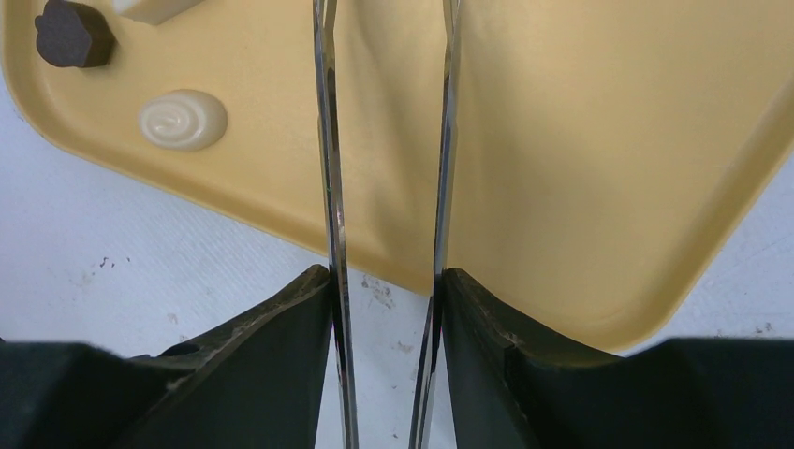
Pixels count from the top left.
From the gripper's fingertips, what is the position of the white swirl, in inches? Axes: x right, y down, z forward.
(-3.4, -2.5, 0.8)
